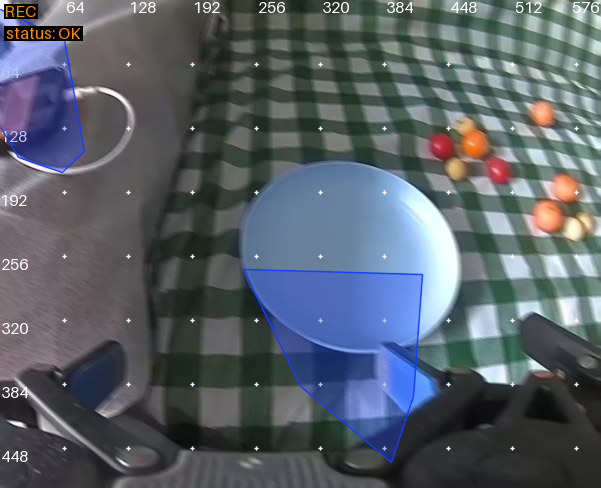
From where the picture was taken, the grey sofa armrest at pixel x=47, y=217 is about 184 mm away.
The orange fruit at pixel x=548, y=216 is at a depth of 366 mm.
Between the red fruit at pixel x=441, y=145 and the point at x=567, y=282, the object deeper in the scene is the red fruit at pixel x=441, y=145.
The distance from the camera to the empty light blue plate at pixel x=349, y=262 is 333 mm.
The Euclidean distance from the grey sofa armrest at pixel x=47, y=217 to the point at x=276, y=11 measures 508 mm.
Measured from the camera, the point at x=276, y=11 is 531 mm away.
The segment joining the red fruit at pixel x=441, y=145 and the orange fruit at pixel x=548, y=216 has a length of 150 mm.
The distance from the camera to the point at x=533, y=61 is 569 mm.
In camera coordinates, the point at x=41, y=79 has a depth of 205 mm.
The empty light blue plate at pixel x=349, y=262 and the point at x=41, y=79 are 286 mm apart.
